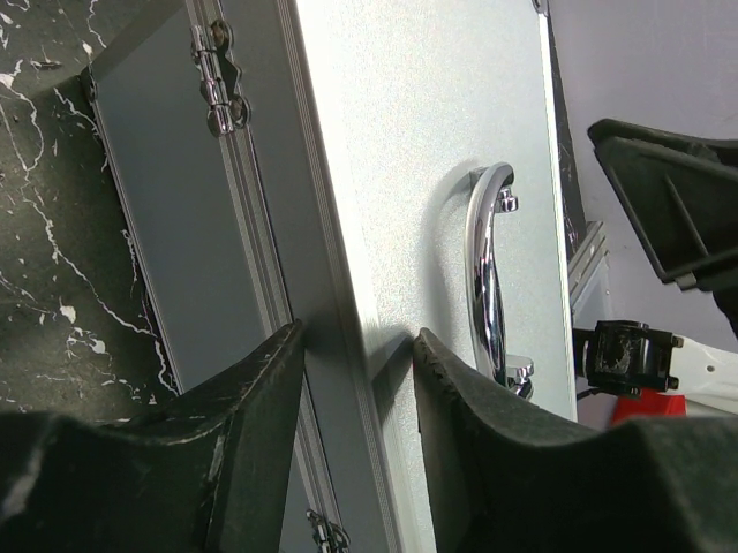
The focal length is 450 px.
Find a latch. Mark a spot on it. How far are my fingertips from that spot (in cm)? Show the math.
Where the fingertips would meet: pixel (355, 337), depth ~ 14.9 cm
Latch: pixel (211, 40), depth ~ 13.2 cm
Forward = object depth - fingertip depth = 13.2 - 14.9 = -1.7 cm
Right of the fingertips ~ -4.2 cm
Down from the fingertips ~ -9.0 cm
Straight-line distance = sqrt(forward**2 + right**2 + down**2) = sqrt((-1.7)**2 + (-4.2)**2 + (-9.0)**2) = 10.1 cm
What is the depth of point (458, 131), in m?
0.160
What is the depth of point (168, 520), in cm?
5.5
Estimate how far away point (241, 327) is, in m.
0.173
